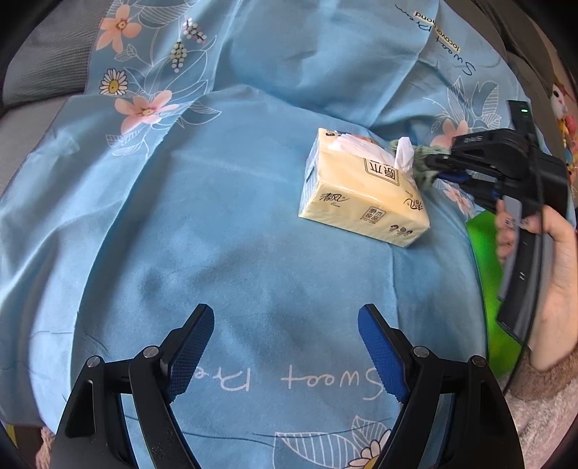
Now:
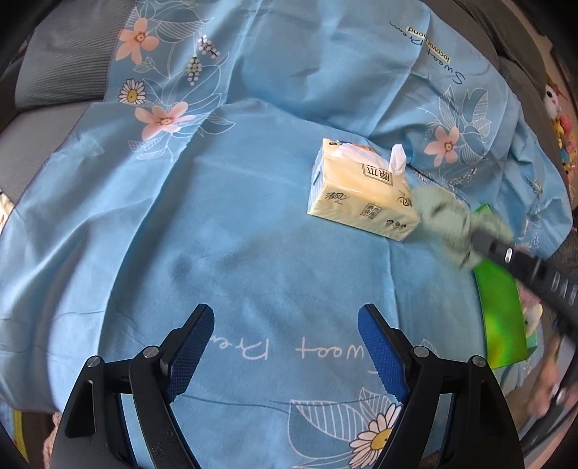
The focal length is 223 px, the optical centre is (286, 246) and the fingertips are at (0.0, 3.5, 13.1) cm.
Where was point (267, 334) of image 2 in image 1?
[249, 363]
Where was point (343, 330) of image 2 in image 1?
[336, 355]
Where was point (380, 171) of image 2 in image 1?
[384, 168]
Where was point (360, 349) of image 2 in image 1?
[355, 375]
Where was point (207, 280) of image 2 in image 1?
[179, 299]
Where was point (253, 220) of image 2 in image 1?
[234, 225]
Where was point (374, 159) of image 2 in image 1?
[378, 153]
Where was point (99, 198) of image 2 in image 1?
[71, 202]
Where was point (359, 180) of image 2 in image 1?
[361, 178]
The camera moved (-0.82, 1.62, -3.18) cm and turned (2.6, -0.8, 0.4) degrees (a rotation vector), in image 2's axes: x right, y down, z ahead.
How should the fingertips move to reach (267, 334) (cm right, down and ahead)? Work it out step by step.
In image 1: (249, 363)
Lens distortion: too large to triangulate
Depth by eye ~ 16.1 cm
Right of the camera ~ -1.5 cm
Down from the camera ~ 6.8 cm
From the fingertips = (right, down, depth) - fingertips = (-1.5, 6.8, 16.1) - (0.0, 3.5, 13.1) = (-1.5, 3.3, 3.0) cm
Between the fingers? no
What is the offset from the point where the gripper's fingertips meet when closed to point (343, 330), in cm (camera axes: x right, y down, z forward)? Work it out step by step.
In image 1: (336, 355)
Lens distortion: too large to triangulate
Depth by eye ~ 17.9 cm
Right of the camera ~ 4.9 cm
Down from the camera ~ 7.2 cm
From the fingertips = (right, down, depth) - fingertips = (4.9, 7.2, 17.9) - (0.0, 3.5, 13.1) = (4.9, 3.7, 4.8) cm
Between the fingers? no
